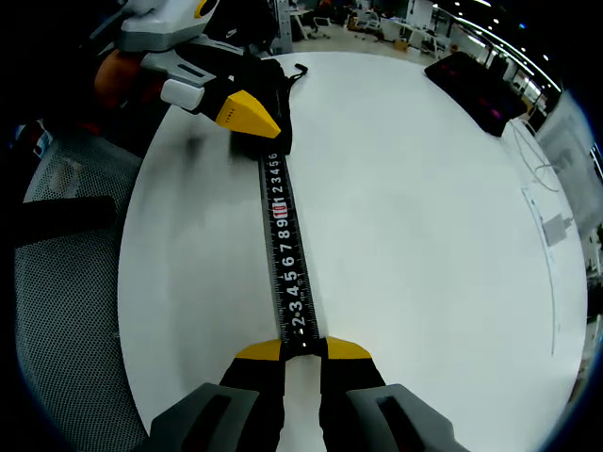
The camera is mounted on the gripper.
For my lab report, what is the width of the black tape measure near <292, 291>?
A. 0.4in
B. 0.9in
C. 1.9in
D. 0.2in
B
